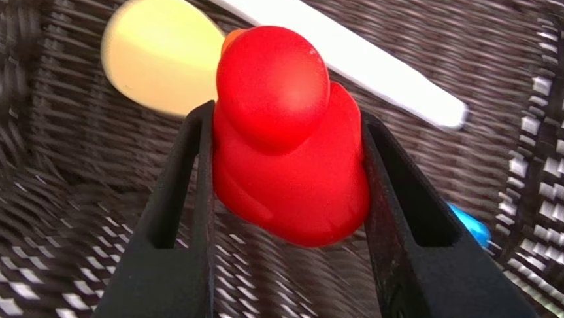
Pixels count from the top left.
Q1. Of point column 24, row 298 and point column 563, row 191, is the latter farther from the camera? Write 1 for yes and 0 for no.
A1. 1

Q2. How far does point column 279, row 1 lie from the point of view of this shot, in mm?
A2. 159

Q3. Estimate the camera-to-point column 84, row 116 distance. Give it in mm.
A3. 157

